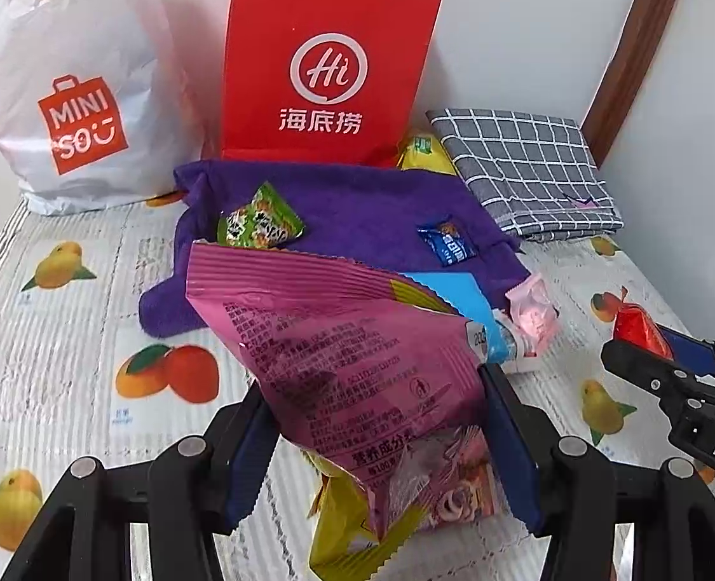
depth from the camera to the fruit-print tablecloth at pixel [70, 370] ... 244 millimeters
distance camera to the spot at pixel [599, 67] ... 559 millimeters
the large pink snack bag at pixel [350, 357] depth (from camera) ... 97 millimeters
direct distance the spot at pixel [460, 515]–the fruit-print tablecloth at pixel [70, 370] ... 304 millimeters
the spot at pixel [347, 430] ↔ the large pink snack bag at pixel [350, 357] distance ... 18 millimeters
